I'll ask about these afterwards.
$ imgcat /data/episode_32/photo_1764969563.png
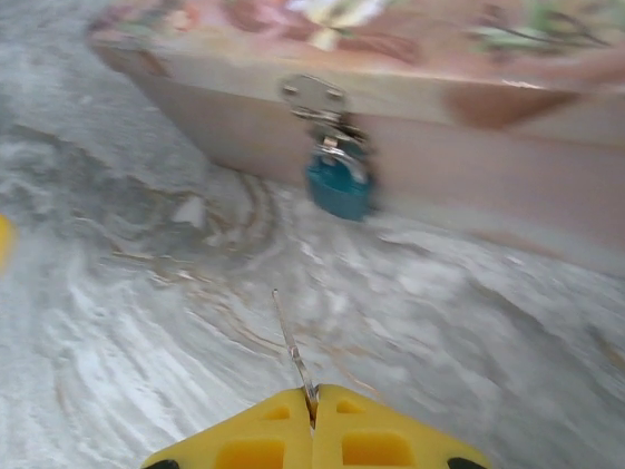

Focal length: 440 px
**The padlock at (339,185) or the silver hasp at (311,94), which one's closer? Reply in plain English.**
Going with the silver hasp.

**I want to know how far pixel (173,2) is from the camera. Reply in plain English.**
Estimated at 6.5 inches.

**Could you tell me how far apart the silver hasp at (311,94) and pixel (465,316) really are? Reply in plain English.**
Roughly 3.7 inches.

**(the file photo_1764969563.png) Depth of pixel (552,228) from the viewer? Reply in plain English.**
It's 5.4 inches away.

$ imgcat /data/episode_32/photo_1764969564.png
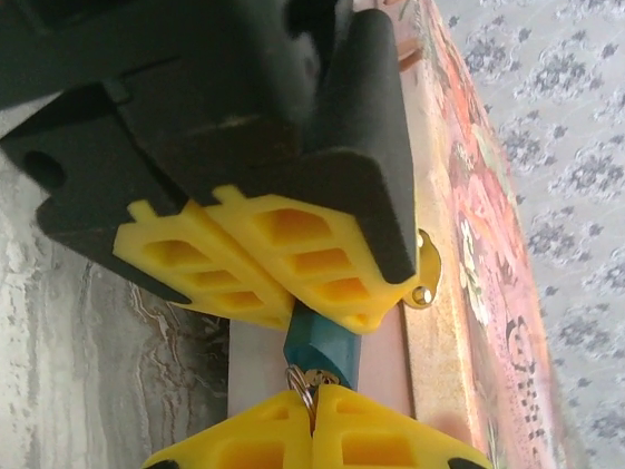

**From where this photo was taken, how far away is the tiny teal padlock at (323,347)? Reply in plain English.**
The depth is 3.5 inches.

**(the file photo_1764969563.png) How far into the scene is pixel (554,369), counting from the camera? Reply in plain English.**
Pixel (554,369) sits about 5.4 inches away.

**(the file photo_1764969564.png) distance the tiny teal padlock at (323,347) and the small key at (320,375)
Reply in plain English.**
It comes to 0.3 inches.

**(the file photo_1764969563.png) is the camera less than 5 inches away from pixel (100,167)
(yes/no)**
no

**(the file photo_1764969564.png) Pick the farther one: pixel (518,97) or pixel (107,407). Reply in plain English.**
Pixel (518,97), by depth.

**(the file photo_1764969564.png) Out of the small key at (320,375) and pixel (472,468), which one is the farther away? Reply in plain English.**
The small key at (320,375) is further.

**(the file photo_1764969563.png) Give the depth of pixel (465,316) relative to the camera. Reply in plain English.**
6.1 inches from the camera.

